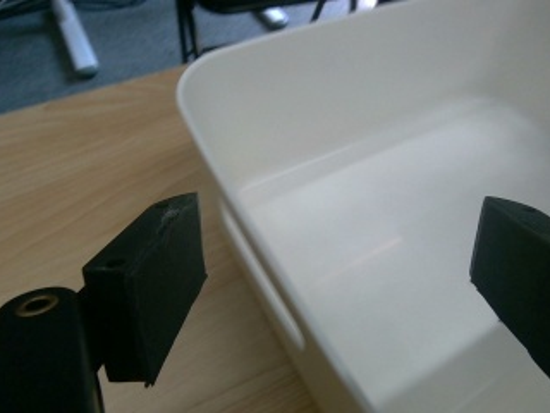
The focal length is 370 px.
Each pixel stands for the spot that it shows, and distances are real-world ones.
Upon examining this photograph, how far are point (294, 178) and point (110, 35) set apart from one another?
154.6cm

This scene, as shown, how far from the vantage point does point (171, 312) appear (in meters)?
0.079

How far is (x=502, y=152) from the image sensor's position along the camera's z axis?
27.3 cm

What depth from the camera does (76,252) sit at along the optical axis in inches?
8.89

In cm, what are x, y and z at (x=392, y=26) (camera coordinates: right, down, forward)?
(7.3, -11.1, 22.4)

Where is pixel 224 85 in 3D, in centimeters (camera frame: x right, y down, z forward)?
(-2.5, -6.1, 19.2)

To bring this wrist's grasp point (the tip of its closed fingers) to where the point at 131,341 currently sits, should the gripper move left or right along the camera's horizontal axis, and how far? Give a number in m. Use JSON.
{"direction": "left", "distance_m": 0.044}

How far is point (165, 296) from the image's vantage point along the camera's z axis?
77 mm

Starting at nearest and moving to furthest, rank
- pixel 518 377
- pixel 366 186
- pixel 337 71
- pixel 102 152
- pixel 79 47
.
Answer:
pixel 518 377 < pixel 337 71 < pixel 366 186 < pixel 102 152 < pixel 79 47

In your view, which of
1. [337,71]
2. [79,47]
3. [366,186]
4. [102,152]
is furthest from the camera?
[79,47]

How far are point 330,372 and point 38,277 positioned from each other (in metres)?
0.185

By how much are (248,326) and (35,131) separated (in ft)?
0.720

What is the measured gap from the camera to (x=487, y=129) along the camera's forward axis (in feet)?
0.949

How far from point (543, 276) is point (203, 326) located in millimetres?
164

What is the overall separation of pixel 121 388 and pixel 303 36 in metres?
0.198

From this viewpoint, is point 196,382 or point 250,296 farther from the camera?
point 250,296

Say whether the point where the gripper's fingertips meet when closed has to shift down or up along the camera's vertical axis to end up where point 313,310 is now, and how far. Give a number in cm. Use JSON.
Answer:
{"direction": "down", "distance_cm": 4.9}

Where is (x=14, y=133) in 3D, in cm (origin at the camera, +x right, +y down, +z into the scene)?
(-18.9, -5.3, 28.6)

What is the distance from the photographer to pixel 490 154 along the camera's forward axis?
272 millimetres

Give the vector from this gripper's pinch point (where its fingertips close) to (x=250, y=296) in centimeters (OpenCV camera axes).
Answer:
(-3.2, 4.2, 9.5)

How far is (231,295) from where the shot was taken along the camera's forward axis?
0.208 m

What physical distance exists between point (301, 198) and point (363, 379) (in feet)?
0.378

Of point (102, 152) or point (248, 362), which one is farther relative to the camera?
point (102, 152)

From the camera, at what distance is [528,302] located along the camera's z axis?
75 millimetres

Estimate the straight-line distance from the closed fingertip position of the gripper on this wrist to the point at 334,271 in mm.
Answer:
109

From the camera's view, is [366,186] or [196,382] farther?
[366,186]

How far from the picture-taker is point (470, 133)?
11.27 inches
